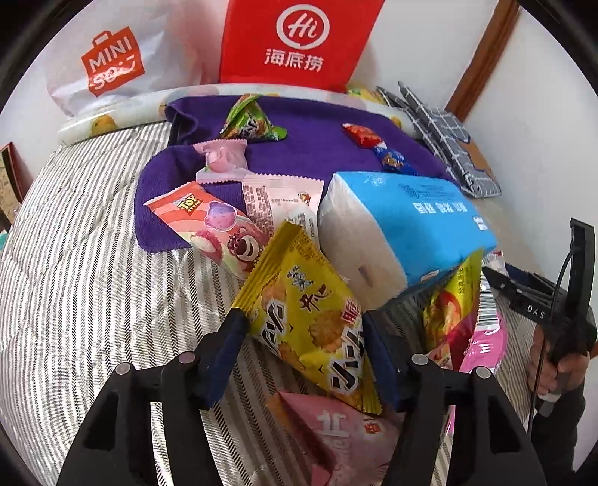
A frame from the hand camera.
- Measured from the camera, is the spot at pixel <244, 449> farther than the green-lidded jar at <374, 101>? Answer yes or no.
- I can't find the green-lidded jar in this picture.
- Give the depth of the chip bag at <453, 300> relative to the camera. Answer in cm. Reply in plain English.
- Approximately 11.2 cm.
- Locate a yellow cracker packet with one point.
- <310, 320>
